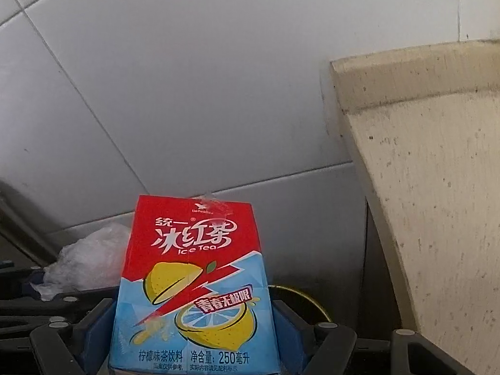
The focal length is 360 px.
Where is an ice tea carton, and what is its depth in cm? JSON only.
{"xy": [194, 335], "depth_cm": 11.2}
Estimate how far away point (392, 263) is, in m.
0.194
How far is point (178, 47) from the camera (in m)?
0.245
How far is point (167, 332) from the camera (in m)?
0.112
